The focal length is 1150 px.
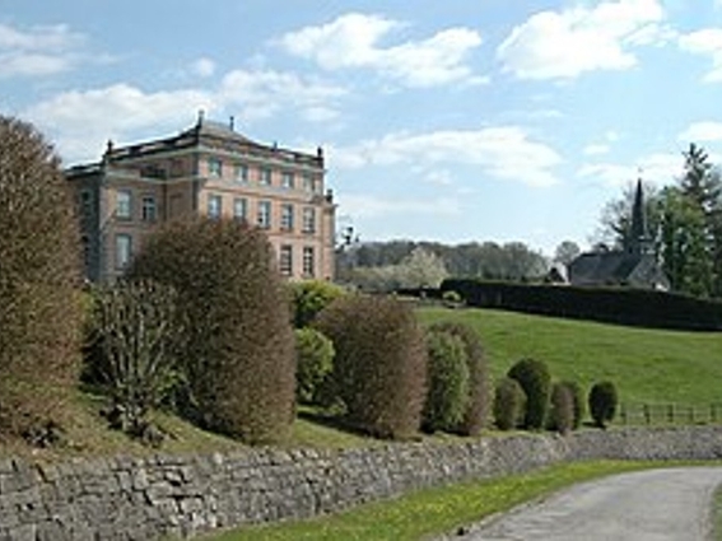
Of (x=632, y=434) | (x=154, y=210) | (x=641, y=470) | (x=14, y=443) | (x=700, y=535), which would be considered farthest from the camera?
(x=154, y=210)

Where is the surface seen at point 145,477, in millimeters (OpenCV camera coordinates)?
(-2788, 2689, 14904)

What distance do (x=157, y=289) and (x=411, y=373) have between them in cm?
839

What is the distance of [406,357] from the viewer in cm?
2443

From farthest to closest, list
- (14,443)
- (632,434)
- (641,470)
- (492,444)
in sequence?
(632,434) > (641,470) > (492,444) > (14,443)

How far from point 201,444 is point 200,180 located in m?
60.5

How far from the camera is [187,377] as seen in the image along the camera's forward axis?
60.4ft

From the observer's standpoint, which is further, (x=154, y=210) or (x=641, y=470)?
(x=154, y=210)

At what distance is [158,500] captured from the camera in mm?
15011

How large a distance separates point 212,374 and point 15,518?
6107 mm

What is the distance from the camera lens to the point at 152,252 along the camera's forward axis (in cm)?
1912

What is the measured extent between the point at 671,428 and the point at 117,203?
135ft

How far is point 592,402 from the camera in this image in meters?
44.1

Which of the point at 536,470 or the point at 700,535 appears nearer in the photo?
the point at 700,535

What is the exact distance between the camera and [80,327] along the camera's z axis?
601 inches

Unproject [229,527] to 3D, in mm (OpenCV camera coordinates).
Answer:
(-1878, 3684, 16463)

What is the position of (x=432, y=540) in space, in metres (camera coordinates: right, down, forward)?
(0.96, 3.62, 15.38)

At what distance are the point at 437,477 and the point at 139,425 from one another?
34.3ft

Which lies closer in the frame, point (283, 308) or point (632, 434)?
point (283, 308)

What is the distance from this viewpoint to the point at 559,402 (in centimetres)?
3789

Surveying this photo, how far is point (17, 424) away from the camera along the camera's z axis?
536 inches

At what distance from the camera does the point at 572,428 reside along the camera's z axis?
1559 inches

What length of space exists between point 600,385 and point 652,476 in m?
13.1
